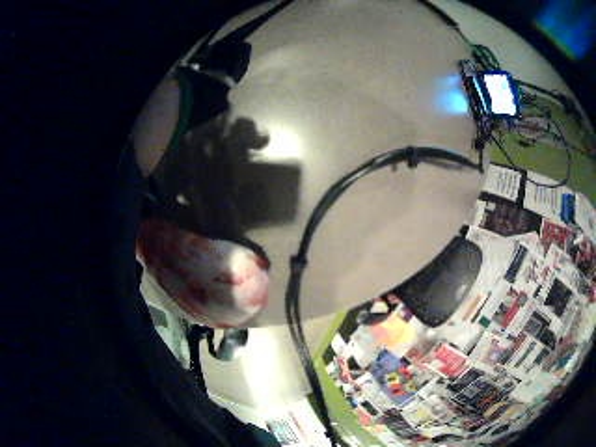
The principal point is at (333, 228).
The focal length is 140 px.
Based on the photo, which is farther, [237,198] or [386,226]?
[386,226]

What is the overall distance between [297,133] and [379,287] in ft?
0.569

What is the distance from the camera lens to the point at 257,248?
8.1 centimetres

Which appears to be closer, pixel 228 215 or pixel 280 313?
pixel 228 215

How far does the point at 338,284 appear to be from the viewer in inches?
4.90

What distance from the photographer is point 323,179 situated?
0.083 meters

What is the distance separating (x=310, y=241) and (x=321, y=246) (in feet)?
0.048

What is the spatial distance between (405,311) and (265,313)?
1.036 metres

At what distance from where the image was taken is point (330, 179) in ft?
0.279

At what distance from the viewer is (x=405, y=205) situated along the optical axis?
4.90 inches

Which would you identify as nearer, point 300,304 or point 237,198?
point 237,198

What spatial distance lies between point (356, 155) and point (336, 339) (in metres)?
1.864

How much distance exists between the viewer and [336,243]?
106mm

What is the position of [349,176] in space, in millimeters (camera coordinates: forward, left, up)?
(85, -10, 33)

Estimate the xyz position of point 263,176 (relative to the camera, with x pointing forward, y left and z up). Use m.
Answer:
(0.068, 0.037, 0.028)

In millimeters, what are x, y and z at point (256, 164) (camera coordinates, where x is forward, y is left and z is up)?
(64, 41, 34)

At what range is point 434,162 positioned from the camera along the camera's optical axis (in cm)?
12.5

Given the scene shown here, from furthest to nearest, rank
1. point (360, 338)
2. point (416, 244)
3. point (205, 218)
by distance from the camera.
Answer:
point (360, 338)
point (416, 244)
point (205, 218)

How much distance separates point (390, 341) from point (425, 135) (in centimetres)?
121.7

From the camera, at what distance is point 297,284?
96mm

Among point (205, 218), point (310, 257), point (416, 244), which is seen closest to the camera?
point (205, 218)

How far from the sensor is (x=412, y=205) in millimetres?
130
